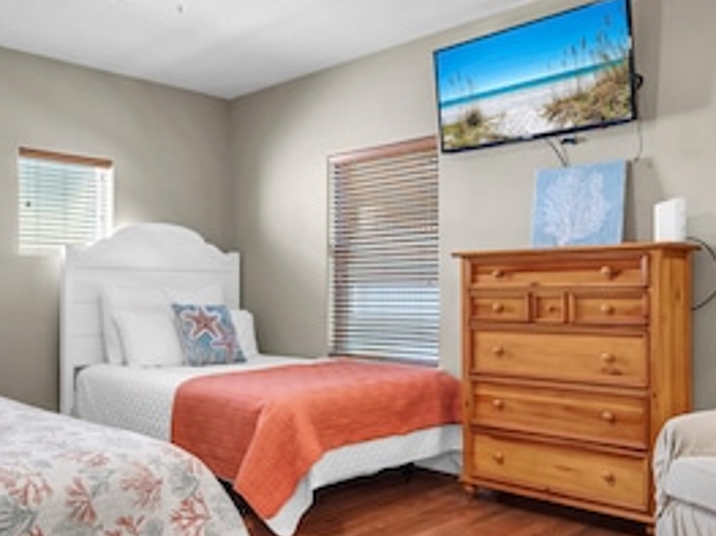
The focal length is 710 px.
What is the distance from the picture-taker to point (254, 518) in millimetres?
3450

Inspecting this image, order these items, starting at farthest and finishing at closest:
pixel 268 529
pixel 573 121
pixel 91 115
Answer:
pixel 91 115, pixel 573 121, pixel 268 529

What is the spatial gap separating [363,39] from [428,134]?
2.34 feet

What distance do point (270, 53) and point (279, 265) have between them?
152 centimetres

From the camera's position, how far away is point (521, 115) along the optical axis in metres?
4.07

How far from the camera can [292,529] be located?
3115 millimetres

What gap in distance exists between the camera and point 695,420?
2.98m

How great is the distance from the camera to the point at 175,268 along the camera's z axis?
4907 mm

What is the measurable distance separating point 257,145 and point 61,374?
2.28 meters

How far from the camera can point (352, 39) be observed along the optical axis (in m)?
4.54

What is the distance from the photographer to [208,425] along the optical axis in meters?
3.29

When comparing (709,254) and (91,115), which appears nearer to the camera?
(709,254)

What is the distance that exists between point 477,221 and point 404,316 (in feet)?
2.56

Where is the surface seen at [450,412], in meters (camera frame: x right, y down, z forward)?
(0.47, 0.82, 4.12)

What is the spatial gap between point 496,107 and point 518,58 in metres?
0.27

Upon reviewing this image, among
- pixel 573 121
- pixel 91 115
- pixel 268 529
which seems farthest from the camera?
pixel 91 115

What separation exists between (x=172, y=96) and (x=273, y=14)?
1494 millimetres

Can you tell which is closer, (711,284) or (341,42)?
(711,284)

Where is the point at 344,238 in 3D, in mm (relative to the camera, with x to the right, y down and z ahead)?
(-142, -196, 5004)

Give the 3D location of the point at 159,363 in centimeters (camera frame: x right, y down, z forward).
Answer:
(-125, 60, 425)

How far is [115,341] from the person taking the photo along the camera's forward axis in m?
4.30

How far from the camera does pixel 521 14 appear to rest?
419cm
